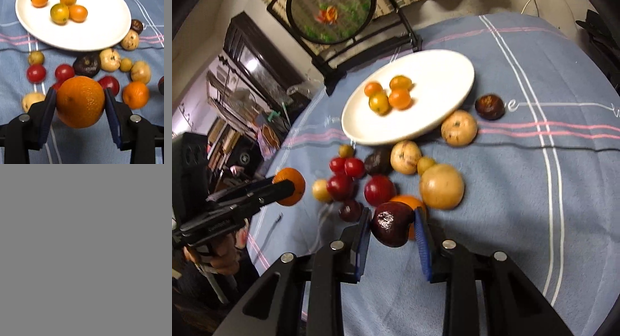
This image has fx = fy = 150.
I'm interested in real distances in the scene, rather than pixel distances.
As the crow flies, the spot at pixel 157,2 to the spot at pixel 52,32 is 0.38 meters.
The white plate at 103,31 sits 0.29 meters from the camera.
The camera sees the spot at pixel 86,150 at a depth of 0.20 meters.
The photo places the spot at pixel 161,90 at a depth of 0.17 meters.
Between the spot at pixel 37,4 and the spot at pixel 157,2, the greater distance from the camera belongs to the spot at pixel 157,2.
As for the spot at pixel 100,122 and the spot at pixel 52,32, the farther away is the spot at pixel 52,32.
